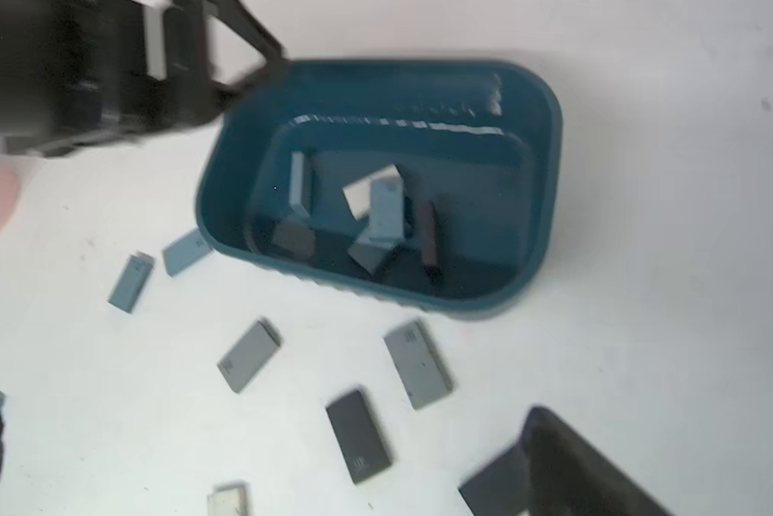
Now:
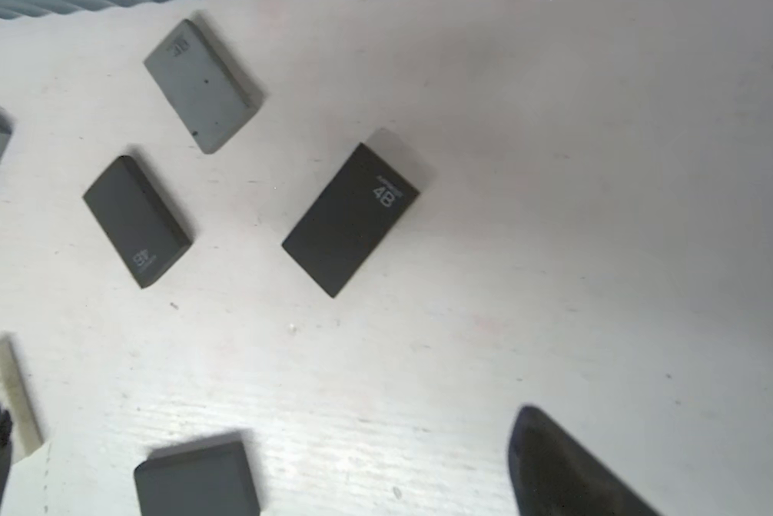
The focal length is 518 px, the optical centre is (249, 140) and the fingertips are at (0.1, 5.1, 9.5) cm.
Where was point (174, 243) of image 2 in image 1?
[382, 461]
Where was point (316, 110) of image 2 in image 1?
[490, 407]
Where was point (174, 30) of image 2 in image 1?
[406, 324]
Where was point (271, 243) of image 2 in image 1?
[448, 485]
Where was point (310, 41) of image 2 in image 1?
[491, 362]
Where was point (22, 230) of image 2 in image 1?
[274, 413]
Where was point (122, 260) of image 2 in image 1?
[344, 459]
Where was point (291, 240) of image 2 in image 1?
[464, 488]
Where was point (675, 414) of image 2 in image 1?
out of view
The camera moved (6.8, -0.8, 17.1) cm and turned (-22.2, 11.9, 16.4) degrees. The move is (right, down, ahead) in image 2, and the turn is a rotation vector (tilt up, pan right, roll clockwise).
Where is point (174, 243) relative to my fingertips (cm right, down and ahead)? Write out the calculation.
Match in image 1: (382, 461)
Lens distortion: small
With the camera's turn undone = (382, 461) rotated by (22.2, -11.9, -16.4) degrees = (307, 196)
Parallax in x = 307 - 174 = 133 px
Pixels from centre = 307 - 249 = 58 px
Depth = (focal length × move right - pixels from centre × move ahead) / parallax = (518 × 6.8 - 58 × 17.1) / 133 = (3522.4 - 991.8) / 133 = 2530.6 / 133 = 19.0 cm
Right of the camera ≈ -2.7 cm
Down from the camera ≈ 3.5 cm
Offset = (right, down, depth) - fingertips = (-2.7, 3.5, 19.0) - (0.1, 5.1, 9.5) = (-2.8, -1.6, 9.5) cm
Would the fingertips close on that exact spot? no
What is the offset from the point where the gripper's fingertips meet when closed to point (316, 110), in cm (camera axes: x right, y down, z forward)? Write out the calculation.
Match in image 1: (490, 407)
Lens distortion: small
With the camera's turn undone = (490, 407) rotated by (22.2, -11.9, -16.4) degrees = (383, 127)
Parallax in x = 383 - 316 = 67 px
Pixels from centre = 383 - 249 = 134 px
Depth = (focal length × move right - pixels from centre × move ahead) / parallax = (518 × 6.8 - 134 × 17.1) / 67 = (3522.4 - 2291.4) / 67 = 1231 / 67 = 18.4 cm
Right of the camera = (x - centre x) × depth / focal length = (316 - 249) × 18.4 / 518 = 2.4 cm
Down from the camera = (y - centre y) × depth / focal length = (110 - 140) × 18.4 / 518 = -1.1 cm
Offset = (right, down, depth) - fingertips = (2.4, -1.1, 18.4) - (0.1, 5.1, 9.5) = (2.3, -6.2, 8.9) cm
Would the fingertips close on that exact spot? no
